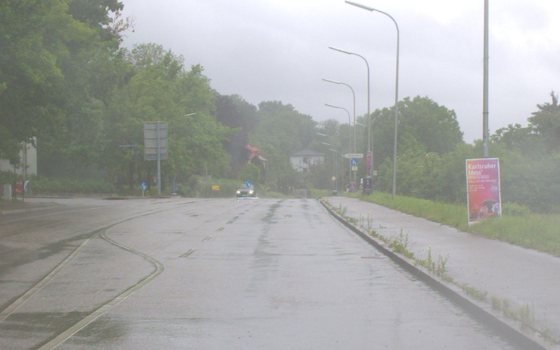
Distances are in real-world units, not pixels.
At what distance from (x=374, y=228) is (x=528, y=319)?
2140cm

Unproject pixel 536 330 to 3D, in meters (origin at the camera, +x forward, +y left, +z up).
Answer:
(13.35, -2.33, -1.40)

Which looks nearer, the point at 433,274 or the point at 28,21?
the point at 433,274

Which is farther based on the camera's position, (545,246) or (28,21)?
(28,21)

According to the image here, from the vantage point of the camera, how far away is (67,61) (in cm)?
5167

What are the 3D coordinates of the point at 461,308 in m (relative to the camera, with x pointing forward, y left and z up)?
(16.58, -2.05, -1.50)

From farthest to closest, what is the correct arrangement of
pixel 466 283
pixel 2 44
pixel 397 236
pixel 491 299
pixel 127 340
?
pixel 2 44 > pixel 397 236 > pixel 466 283 > pixel 491 299 > pixel 127 340

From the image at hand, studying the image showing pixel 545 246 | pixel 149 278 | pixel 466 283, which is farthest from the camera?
pixel 545 246

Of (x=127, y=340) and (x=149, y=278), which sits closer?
(x=127, y=340)

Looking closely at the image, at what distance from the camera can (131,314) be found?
50.5 feet

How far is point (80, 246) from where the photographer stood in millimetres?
28412

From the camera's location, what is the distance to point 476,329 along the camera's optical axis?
14.4 metres

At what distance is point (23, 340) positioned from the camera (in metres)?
13.1

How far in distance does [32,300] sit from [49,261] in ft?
22.9

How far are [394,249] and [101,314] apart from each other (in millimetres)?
13838

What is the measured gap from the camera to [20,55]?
161 feet

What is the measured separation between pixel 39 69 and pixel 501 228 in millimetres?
22809

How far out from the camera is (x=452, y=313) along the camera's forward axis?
15922 mm

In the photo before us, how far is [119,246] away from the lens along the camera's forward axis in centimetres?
2849

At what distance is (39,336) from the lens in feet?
44.1

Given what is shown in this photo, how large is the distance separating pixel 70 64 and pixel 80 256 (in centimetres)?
2686

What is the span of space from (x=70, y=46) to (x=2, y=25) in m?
4.14

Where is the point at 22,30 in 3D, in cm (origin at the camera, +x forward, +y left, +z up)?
(4895, 858, 477)
